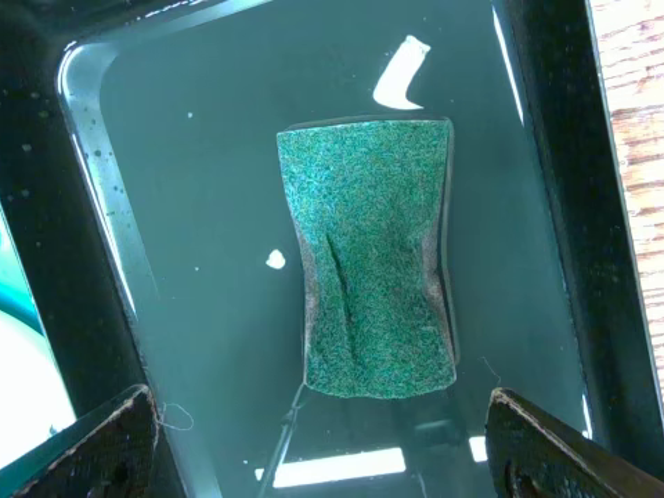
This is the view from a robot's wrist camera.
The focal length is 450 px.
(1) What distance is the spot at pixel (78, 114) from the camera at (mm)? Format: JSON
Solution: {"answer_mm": 173}
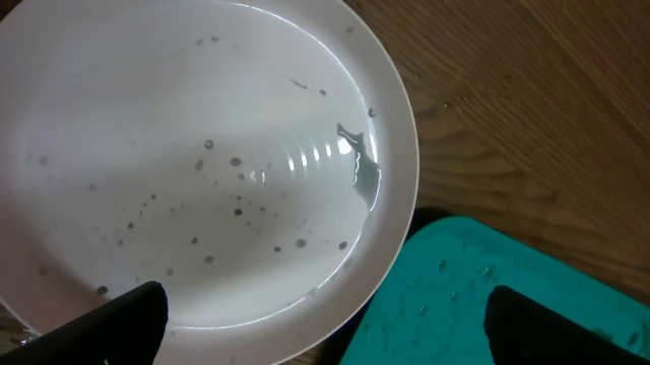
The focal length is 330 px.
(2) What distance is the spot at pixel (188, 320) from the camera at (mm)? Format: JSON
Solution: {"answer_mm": 171}
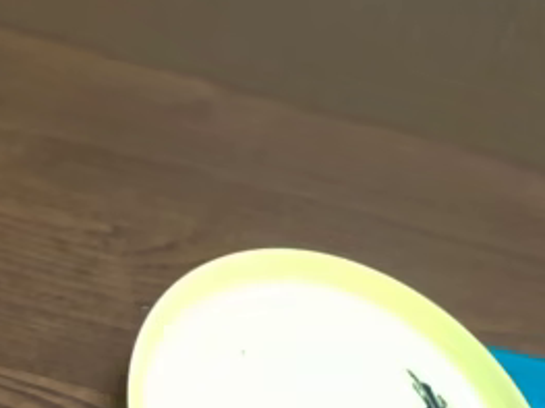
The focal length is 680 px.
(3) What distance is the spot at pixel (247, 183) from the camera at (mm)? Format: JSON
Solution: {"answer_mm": 480}
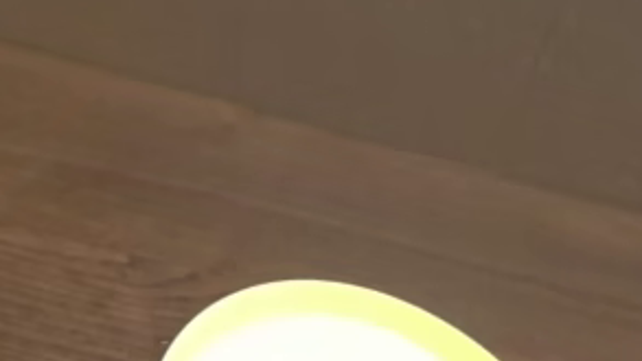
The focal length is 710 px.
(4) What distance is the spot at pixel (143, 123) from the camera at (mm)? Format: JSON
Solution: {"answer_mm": 538}
